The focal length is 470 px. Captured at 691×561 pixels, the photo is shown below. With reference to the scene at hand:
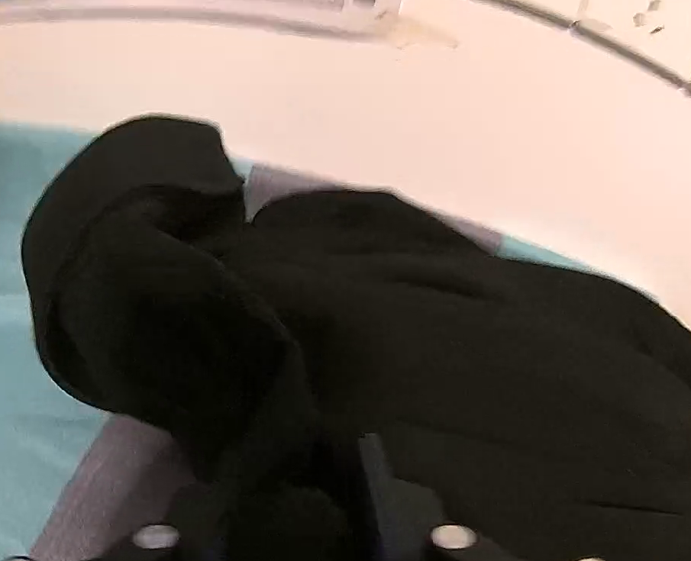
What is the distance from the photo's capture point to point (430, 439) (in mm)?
151

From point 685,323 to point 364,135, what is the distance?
29.4 centimetres

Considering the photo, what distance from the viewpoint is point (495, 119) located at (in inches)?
10.61

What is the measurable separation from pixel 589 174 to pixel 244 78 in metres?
0.229

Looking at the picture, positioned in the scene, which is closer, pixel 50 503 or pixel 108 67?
pixel 50 503

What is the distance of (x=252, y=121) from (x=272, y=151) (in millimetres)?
25

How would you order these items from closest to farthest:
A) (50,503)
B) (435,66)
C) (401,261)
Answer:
(50,503), (401,261), (435,66)

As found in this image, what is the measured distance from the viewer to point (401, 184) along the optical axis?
0.303 metres

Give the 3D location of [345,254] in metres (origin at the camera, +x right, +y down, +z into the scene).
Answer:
(0.000, -0.013, 0.230)

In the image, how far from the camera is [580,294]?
25.4 centimetres

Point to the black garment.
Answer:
[453,357]

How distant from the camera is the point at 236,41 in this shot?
0.870ft

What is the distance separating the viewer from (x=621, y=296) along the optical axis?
264mm

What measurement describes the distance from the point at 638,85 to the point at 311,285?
240mm

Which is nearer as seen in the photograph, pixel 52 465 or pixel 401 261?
pixel 52 465

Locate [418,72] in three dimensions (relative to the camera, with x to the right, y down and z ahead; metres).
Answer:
(0.045, -0.125, 0.263)

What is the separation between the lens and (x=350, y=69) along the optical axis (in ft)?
0.879

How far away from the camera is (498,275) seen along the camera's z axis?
23.5cm
